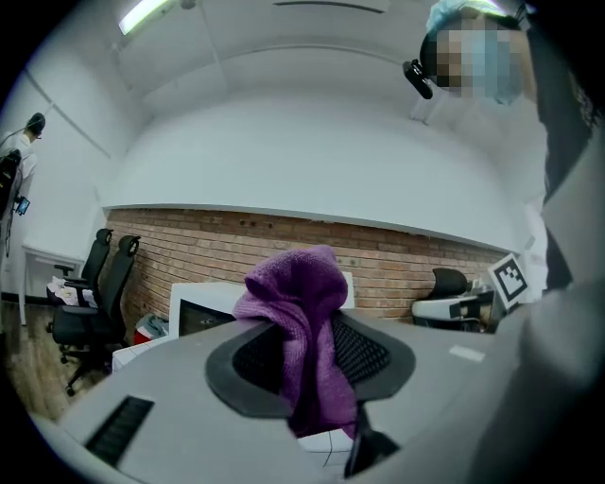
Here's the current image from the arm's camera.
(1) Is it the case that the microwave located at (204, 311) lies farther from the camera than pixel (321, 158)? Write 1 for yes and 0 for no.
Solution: 0
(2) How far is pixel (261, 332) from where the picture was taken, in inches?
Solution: Depth: 2.9 inches.
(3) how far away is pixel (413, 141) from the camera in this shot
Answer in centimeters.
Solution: It's 93.1 centimeters away.
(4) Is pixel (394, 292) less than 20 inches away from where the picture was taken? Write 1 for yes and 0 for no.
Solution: 0
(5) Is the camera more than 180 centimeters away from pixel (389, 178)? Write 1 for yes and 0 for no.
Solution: 0
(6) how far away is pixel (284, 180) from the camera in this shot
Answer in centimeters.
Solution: Close to 81.0 centimeters.
